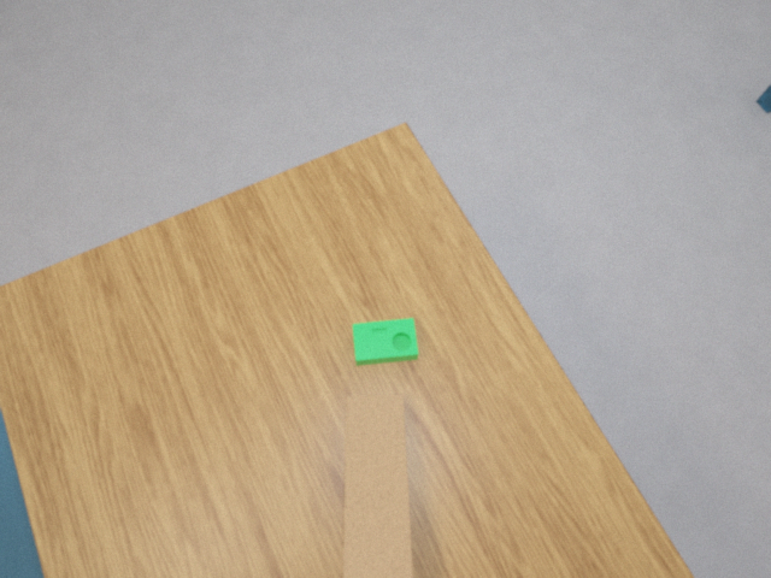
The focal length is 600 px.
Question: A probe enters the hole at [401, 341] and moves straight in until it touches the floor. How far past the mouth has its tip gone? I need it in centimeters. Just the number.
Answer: 1.0

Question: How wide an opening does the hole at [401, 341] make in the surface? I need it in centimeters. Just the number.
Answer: 1.9

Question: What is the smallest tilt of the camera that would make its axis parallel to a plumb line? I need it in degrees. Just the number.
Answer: 23

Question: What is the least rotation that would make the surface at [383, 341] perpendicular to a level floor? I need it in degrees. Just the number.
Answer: 90

